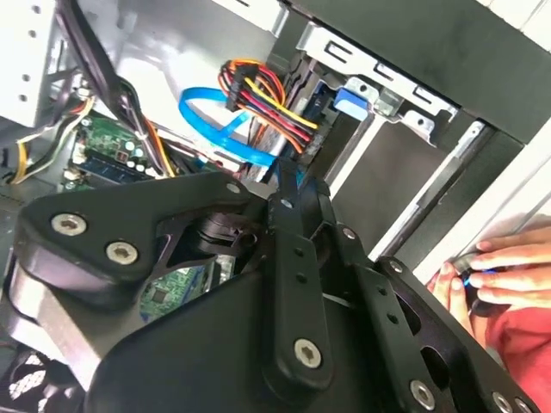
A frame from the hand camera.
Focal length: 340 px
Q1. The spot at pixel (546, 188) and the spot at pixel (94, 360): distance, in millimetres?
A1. Roughly 465 millimetres in a straight line.

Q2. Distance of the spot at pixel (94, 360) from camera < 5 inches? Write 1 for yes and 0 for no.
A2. 1

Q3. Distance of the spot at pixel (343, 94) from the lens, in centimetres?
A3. 16.5 centimetres.

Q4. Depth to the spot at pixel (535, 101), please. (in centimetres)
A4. 15.4 centimetres, roughly.

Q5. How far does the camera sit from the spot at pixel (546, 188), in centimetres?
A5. That's 37.7 centimetres.

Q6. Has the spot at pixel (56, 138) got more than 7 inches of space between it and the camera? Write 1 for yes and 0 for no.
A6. 1

